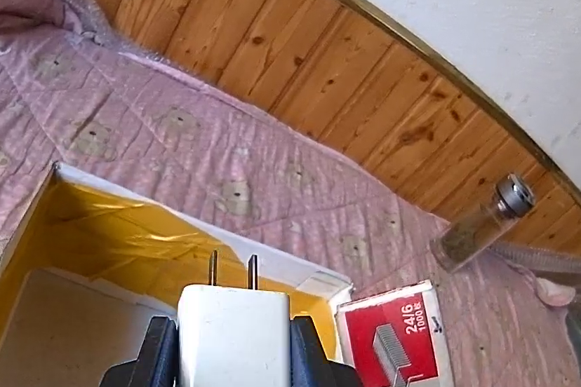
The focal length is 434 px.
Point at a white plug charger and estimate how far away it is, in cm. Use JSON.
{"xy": [233, 363], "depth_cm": 10.8}
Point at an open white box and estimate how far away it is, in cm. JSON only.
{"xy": [65, 188], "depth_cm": 25.2}
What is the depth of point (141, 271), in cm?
30.9
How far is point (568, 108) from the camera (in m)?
0.56
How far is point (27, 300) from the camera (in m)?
0.29
